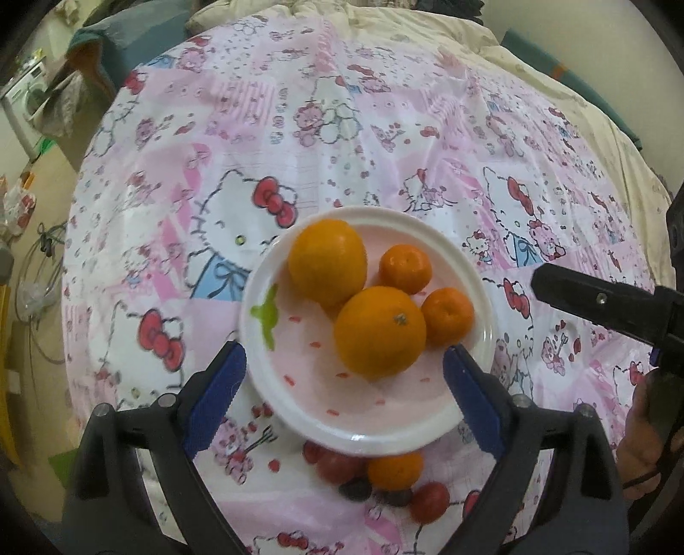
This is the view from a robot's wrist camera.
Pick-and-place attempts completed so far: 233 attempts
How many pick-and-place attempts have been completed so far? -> So far, 233 attempts have been completed.
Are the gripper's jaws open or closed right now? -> They are open.
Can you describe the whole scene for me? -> A plate with four orange fruits, two larger and two smaller, sits on a pink and white cartoon-cat cloth, with more small round items in red, orange and dark colours just below it. Black gripper jaws with blue pads reach in from the bottom, and a hand holding a dark device is at the right. Cream bedding lies behind, and a cluttered floor with cables shows on the left.
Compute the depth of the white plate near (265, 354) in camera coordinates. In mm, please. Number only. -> 169
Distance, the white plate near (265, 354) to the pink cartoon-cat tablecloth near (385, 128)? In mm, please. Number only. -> 310
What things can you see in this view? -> I can see a plate holding orange fruits, some small round fruit-like items beside it, a pink cartoon-cat cloth, cream bedding, a hand holding a dark device, and the gripper's jaws.
